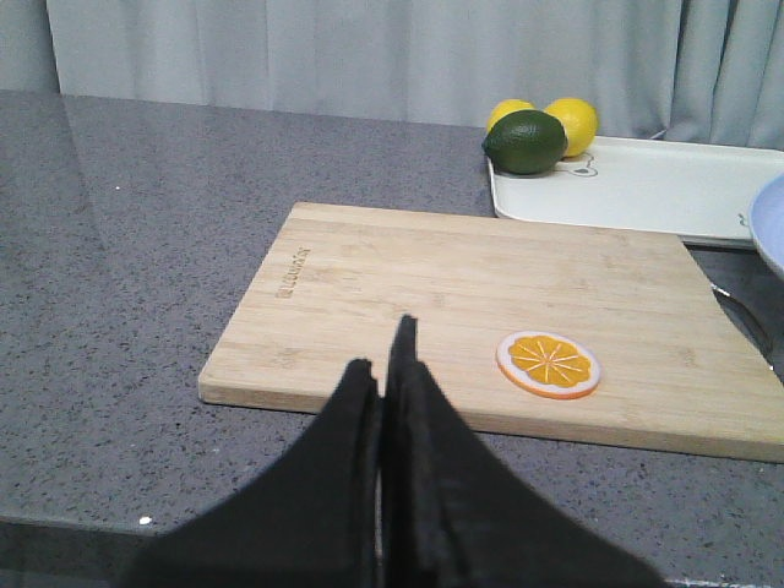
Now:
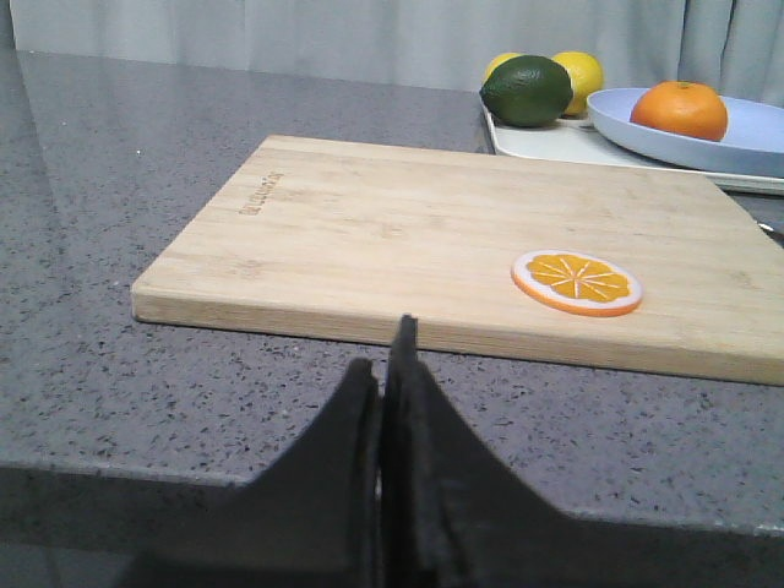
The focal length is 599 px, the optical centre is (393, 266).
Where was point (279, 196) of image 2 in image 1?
[308, 276]
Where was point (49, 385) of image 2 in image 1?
[144, 463]
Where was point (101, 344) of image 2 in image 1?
[177, 425]
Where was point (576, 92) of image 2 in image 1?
[571, 140]
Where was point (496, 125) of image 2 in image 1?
[497, 174]
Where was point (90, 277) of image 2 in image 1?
[161, 359]
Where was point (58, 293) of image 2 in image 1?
[138, 376]
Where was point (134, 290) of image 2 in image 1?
[200, 380]
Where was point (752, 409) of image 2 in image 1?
[678, 478]
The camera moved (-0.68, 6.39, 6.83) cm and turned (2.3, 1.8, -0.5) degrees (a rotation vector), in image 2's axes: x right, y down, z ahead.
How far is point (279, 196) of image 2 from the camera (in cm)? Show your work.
In image 1: (308, 276)
Lens distortion: small
Without the rotation = (308, 276) rotated by (-2.3, -1.8, 0.5) degrees = (288, 299)
Parallax in y = 299 - 196 = 103 px
Pixels from centre = 299 - 266 = 33 px
Depth = (focal length * move down - pixels from centre * move ahead) / parallax = (599 * 6.39 - 33 * 6.83) / 103 = (3827.61 - 225.39) / 103 = 3602.22 / 103 = 35.0 cm
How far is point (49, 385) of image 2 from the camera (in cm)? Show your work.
In image 1: (144, 463)
Lens distortion: small
Without the rotation = (144, 463) rotated by (-2.3, -1.8, 0.5) degrees = (116, 491)
Parallax in y = 491 - 385 = 106 px
Pixels from centre = 491 - 266 = 225 px
Depth = (focal length * move down - pixels from centre * move ahead) / parallax = (599 * 6.39 - 225 * 6.83) / 106 = (3827.61 - 1536.75) / 106 = 2290.86 / 106 = 21.6 cm
